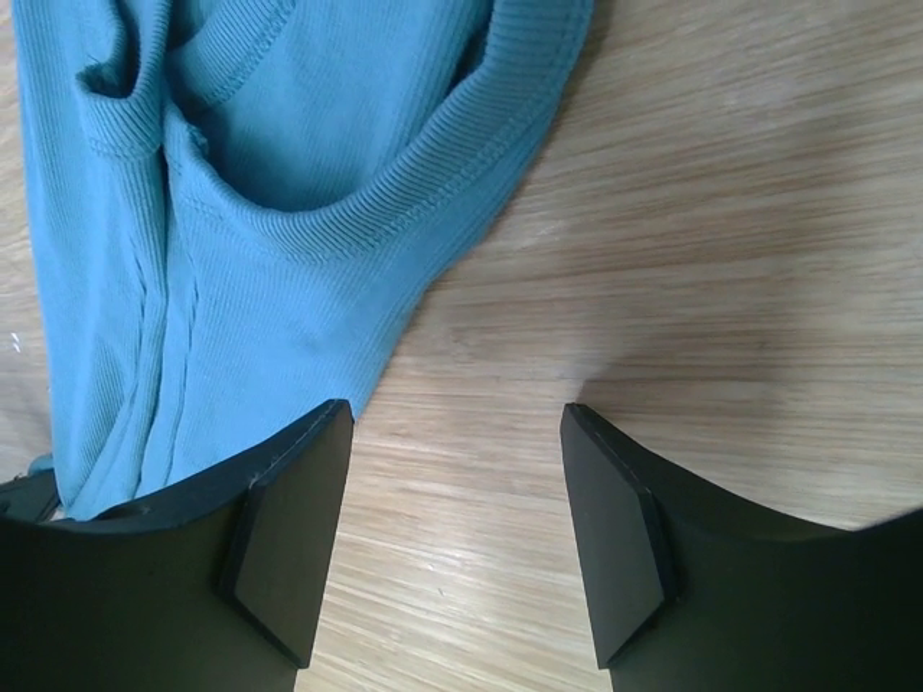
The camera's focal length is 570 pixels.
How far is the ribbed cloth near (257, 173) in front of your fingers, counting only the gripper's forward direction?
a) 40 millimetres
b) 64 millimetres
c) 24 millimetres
b

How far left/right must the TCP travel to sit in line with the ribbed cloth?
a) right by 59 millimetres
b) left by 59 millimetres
b

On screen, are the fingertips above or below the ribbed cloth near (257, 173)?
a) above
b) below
b

